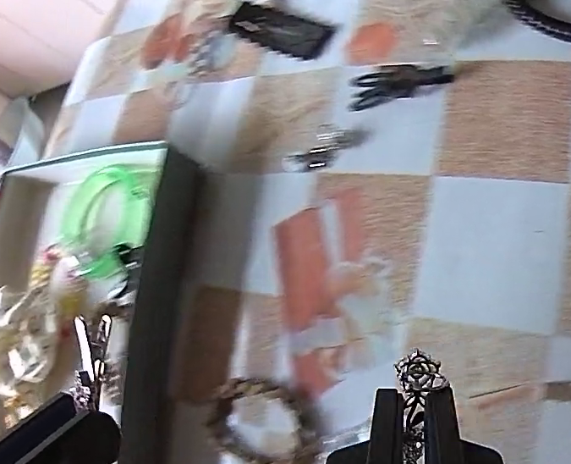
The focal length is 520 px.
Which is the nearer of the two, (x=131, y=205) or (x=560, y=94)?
(x=560, y=94)

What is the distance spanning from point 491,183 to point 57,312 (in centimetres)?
27.7

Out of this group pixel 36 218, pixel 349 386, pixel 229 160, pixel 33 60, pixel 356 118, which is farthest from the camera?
pixel 33 60

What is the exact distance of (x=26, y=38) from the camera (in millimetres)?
1237

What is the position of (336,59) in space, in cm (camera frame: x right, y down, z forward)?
(2.6, -9.9, 28.8)

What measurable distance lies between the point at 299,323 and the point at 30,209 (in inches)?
11.36

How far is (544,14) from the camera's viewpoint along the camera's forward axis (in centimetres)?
21.8

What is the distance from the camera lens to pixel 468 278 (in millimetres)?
211

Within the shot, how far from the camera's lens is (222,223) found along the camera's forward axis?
0.296 metres

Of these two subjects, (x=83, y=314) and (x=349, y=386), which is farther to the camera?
(x=83, y=314)

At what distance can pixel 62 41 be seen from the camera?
1245mm

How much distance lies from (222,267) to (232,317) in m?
0.029

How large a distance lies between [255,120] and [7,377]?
0.247m

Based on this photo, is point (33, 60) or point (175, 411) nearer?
point (175, 411)

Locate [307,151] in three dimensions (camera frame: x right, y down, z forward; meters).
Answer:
(0.011, -0.042, 0.274)

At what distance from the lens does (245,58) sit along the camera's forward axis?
33.0 centimetres

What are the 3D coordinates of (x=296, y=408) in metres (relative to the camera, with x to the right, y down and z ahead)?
(0.003, 0.083, 0.238)

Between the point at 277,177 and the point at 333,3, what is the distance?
0.119 m

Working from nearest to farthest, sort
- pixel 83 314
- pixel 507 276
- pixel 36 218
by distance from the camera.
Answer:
pixel 507 276
pixel 83 314
pixel 36 218

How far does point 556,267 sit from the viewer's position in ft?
0.629

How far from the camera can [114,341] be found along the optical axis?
31.2 cm

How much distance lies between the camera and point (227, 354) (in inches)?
10.58
